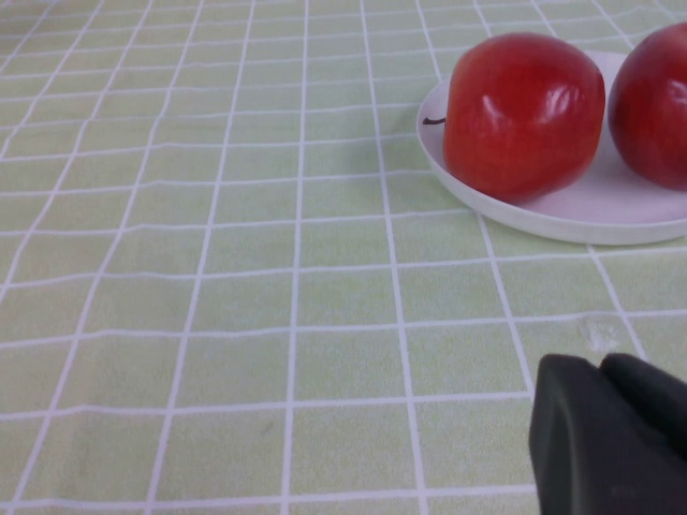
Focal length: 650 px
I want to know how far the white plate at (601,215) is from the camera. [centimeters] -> 33.6
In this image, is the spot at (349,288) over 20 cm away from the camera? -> Yes
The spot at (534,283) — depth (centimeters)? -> 30.3
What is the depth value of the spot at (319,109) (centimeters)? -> 43.7
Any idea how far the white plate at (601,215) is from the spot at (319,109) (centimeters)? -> 19.6
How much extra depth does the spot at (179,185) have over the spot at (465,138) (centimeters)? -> 7.4
